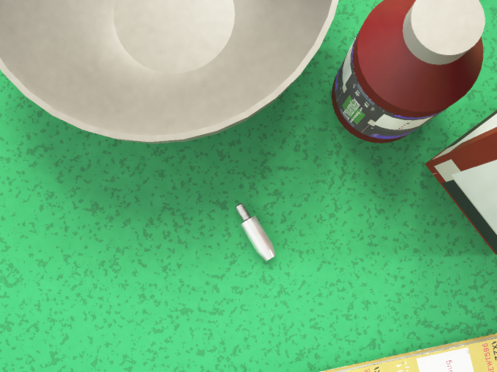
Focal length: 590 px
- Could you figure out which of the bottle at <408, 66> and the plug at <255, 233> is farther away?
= plug
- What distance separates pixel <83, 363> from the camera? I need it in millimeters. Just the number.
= 350
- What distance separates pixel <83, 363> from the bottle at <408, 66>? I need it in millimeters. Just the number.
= 249
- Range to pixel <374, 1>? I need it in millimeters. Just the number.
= 370
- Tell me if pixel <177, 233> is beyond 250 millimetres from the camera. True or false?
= true
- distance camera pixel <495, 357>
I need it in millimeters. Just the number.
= 338
